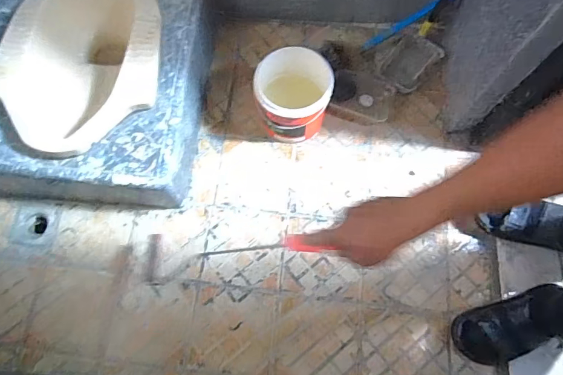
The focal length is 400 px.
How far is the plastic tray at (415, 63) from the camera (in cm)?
111.7
